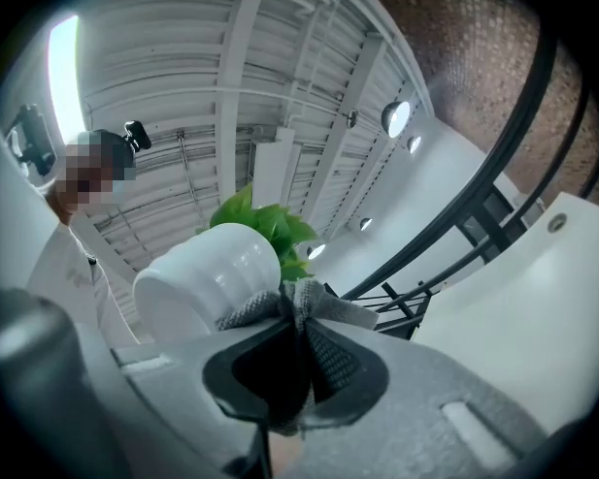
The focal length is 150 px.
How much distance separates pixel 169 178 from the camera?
1.358m

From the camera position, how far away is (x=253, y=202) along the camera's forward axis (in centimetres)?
212.5

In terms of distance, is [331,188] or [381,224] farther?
[381,224]

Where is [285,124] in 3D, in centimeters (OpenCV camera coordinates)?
(-16.3, -138.1, 150.5)

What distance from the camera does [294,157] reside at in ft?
6.436

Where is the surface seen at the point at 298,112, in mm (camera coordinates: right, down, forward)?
(-12, -1511, 1442)

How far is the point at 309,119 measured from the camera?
6.347 feet

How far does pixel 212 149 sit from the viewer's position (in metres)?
1.482

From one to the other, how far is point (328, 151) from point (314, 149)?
0.930 feet

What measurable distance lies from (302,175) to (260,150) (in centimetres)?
138.3

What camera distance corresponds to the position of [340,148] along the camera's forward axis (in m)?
2.401

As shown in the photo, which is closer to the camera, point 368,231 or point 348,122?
point 348,122

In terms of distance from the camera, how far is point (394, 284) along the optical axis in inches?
212.10

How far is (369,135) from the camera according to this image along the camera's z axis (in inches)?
120.05

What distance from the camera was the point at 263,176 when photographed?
1891 millimetres

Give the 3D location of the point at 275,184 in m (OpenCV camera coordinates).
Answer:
(-0.363, -0.824, 2.115)

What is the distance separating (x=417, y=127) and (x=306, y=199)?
4.514 m

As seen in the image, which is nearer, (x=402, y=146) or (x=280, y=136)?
(x=280, y=136)

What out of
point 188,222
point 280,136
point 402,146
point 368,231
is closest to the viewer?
point 280,136

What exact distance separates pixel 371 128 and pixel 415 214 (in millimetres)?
3485

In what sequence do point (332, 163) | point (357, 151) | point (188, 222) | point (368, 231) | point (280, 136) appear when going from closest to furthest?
point (280, 136) < point (188, 222) < point (332, 163) < point (357, 151) < point (368, 231)

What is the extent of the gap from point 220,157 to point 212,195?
731 millimetres

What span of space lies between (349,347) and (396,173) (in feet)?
20.425
